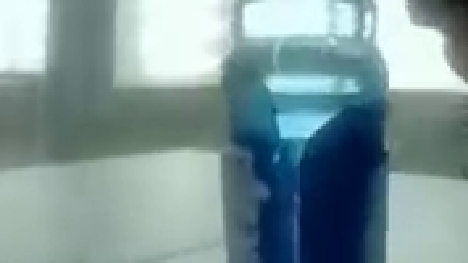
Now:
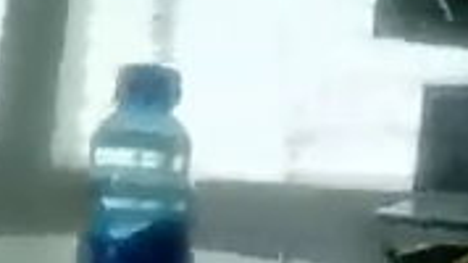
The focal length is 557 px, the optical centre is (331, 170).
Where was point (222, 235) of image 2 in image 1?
hidden
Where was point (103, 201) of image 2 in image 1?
[268, 85]
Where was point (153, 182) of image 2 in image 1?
[343, 54]
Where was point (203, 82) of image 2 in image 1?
out of view
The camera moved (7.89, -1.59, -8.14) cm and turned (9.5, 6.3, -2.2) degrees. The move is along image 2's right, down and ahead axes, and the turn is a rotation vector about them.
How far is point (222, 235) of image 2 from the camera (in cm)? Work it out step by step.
Same point in image 1: hidden, so can't triangulate
Depth by eye ≈ 170.8 cm
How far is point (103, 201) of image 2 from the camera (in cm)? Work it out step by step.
Same point in image 1: (268, 85)
Lens distortion: too large to triangulate
Depth by eye ≈ 28.3 cm
